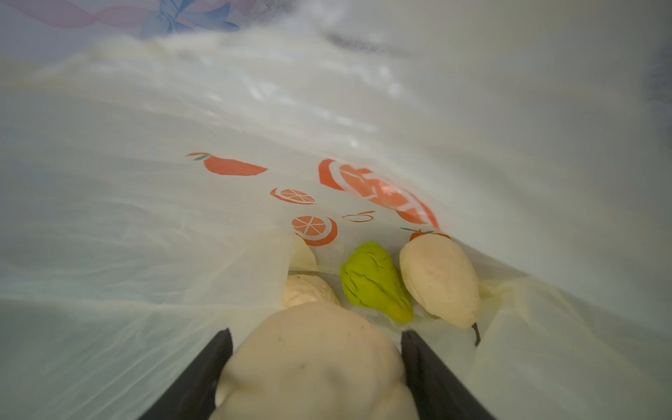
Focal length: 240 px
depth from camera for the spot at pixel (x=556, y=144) 258 millimetres
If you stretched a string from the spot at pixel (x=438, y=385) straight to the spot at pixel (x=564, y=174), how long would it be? 299 millimetres
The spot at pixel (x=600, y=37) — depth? 258 millimetres
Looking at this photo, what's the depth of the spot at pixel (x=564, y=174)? 252 millimetres
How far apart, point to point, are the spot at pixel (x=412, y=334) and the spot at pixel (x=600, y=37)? 387 millimetres
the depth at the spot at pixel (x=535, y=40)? 278 millimetres
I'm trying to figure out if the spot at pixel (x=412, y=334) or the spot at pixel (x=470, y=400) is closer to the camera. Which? the spot at pixel (x=470, y=400)
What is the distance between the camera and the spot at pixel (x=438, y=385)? 73 millimetres
